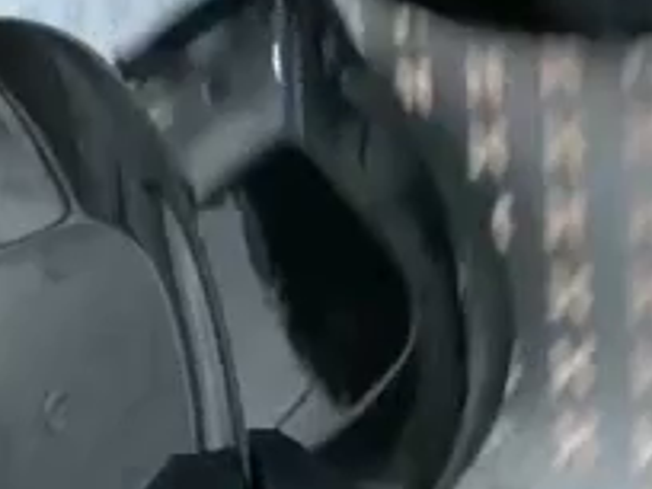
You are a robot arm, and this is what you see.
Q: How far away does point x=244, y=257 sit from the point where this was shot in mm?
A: Around 152 millimetres
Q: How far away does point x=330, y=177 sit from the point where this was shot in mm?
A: Around 152 millimetres
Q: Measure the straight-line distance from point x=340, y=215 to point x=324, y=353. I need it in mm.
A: Around 20 millimetres
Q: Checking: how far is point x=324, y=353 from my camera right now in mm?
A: Around 148 millimetres
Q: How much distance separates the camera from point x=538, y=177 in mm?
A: Around 156 millimetres
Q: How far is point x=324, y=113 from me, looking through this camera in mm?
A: Around 154 millimetres
